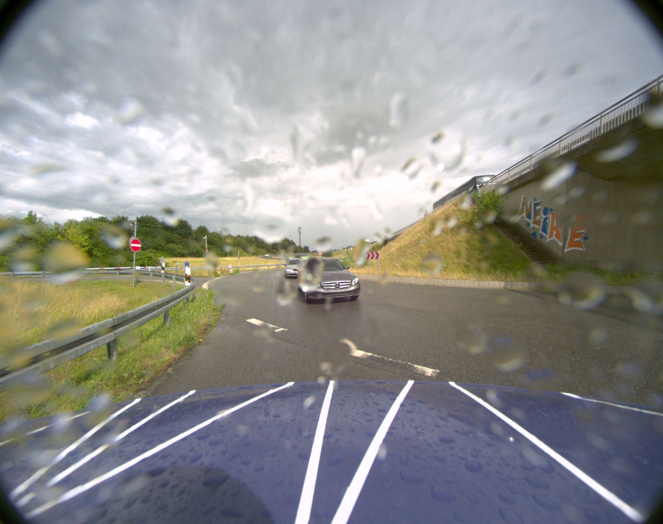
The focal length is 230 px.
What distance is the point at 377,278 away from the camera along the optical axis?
43.5 ft

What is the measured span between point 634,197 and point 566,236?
11.9 feet

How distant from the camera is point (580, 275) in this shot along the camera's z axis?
35.9 feet

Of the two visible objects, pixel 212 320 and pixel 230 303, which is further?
pixel 230 303

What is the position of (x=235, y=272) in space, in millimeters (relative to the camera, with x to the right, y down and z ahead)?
(-10442, 849, 25003)

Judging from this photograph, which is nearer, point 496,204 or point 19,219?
point 496,204

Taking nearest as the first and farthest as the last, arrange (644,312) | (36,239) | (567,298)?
(644,312) → (567,298) → (36,239)

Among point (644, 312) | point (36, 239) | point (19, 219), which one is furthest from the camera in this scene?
point (36, 239)

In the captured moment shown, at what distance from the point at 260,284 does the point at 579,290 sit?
14.3m

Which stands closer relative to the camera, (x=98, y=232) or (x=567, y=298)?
(x=567, y=298)

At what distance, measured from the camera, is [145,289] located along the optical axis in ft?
43.5

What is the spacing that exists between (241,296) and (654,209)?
2086cm

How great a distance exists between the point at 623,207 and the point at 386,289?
13350mm

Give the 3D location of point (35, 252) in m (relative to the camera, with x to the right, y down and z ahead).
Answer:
(-38.17, -1.59, 29.94)

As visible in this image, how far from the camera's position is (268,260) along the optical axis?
7820cm

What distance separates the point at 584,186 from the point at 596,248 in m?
3.32

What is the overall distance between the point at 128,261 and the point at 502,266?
46533mm

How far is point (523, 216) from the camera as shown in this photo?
619 inches

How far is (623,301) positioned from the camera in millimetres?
6880

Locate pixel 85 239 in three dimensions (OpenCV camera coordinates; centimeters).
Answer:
(-3321, -341, 3127)

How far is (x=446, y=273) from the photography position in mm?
11532

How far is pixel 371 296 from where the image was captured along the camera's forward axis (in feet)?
29.2

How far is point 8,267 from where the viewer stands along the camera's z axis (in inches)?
1088
